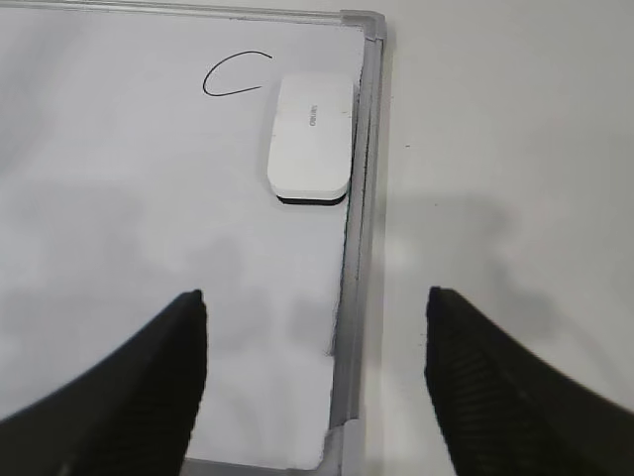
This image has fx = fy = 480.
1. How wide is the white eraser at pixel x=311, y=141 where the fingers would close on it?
Best guess: 6.7 centimeters.
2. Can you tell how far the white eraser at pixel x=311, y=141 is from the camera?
I'd estimate 40.7 centimeters.
